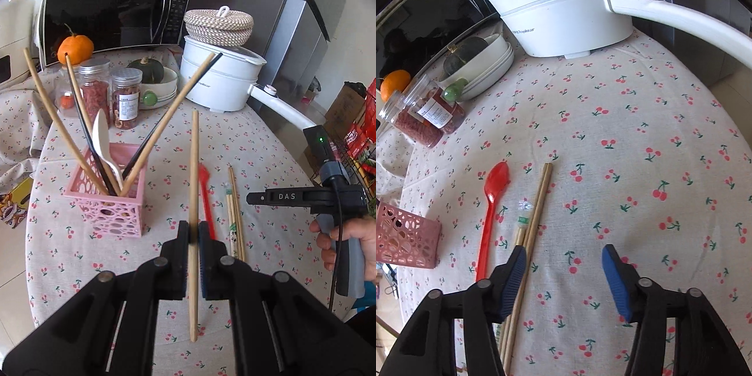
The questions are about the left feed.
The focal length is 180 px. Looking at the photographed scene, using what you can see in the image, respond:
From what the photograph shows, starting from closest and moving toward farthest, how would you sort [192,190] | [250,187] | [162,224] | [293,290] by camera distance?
[293,290] → [192,190] → [162,224] → [250,187]

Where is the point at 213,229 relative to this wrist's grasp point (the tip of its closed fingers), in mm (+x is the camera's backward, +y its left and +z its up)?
(-126, -35, -31)

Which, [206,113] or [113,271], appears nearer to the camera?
[113,271]

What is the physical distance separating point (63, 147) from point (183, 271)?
1.114ft

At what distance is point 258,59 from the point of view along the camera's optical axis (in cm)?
33.6

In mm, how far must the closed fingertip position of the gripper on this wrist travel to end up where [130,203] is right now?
57

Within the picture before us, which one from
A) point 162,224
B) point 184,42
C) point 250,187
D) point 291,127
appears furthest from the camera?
point 291,127

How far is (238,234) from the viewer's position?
0.835 ft

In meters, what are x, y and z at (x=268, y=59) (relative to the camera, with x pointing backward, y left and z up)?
(-0.444, -0.272, 0.437)

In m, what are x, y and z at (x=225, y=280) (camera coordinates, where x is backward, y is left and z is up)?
(-0.070, -0.016, -0.041)

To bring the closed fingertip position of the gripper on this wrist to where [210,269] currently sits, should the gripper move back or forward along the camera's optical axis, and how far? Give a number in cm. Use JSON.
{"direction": "back", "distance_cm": 5.9}

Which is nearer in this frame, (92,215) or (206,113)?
(92,215)

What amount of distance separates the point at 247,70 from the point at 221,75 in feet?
0.217

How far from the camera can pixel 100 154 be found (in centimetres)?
16.0

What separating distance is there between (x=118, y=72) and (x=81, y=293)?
341 millimetres

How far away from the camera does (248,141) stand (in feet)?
1.337

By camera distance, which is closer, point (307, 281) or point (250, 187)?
point (307, 281)

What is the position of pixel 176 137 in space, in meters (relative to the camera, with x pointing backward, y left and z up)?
(-0.358, 0.024, 0.104)

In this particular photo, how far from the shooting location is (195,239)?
0.122 metres

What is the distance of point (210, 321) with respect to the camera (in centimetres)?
17.6

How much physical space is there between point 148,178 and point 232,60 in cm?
31.8

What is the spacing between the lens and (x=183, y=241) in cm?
9.6

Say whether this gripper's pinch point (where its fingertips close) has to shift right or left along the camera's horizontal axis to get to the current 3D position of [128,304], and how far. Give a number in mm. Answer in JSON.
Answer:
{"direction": "left", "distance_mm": 24}

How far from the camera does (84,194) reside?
0.464 feet

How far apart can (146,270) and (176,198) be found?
0.679ft

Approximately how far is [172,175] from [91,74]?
0.229 meters

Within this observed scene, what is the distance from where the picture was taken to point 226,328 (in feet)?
0.562
